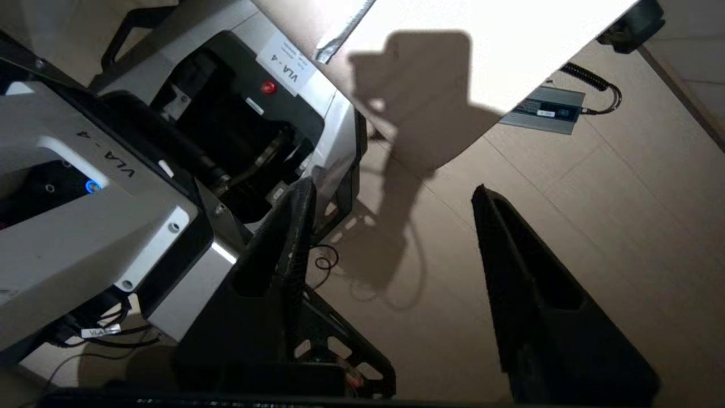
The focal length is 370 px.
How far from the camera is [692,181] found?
80.9cm

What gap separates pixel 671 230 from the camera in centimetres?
85.7

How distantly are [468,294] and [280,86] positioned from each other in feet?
2.388

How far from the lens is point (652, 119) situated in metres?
0.787

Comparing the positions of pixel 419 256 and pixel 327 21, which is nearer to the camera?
pixel 327 21

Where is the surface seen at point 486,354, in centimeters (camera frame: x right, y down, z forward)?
(36.9, 44.4, 107.9)

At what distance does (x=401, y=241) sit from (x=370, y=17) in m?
0.813

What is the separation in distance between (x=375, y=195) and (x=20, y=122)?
733mm

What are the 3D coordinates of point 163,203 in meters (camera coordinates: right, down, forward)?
(-0.189, -0.002, 0.344)

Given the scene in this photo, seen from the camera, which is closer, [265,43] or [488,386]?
[265,43]

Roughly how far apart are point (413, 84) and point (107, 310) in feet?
1.411

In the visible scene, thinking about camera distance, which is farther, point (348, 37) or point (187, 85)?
point (187, 85)

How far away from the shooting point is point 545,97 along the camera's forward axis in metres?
0.819

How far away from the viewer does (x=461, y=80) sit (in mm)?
217

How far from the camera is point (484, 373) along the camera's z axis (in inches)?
43.51

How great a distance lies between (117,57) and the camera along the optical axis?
74.5 centimetres

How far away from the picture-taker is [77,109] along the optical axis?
348 millimetres
